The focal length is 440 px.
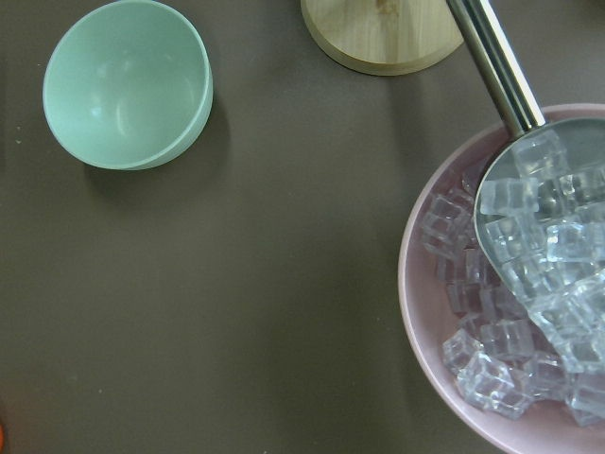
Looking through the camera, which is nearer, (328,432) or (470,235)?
(470,235)

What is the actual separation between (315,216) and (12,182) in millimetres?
282

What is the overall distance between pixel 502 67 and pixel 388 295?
0.599 feet

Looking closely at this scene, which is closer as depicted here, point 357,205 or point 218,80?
point 357,205

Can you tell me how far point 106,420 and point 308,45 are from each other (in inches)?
14.09

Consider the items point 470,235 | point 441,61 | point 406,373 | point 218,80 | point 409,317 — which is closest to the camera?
point 409,317

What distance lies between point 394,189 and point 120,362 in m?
0.268

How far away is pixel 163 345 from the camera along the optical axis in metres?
0.362

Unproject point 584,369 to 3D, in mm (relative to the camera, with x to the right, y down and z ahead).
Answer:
(155, 79, 241)

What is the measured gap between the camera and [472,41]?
22.6 centimetres

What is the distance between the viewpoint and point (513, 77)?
0.224 metres

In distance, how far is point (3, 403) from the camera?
376 mm

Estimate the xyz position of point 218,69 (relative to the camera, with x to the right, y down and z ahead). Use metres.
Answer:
(-0.075, -0.137, 0.385)

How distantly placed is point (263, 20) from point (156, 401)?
13.24 inches

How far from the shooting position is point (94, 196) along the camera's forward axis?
38.7 centimetres

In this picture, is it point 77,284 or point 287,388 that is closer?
point 287,388

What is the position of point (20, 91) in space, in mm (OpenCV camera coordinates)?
(-267, -127, 411)

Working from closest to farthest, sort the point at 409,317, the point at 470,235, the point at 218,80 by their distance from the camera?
the point at 409,317 < the point at 470,235 < the point at 218,80

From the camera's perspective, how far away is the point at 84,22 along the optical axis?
34.4 cm

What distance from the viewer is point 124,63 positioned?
0.376 meters

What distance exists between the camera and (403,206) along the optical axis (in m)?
0.347

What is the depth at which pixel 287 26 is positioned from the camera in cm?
38.0

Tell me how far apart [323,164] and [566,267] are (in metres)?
0.191
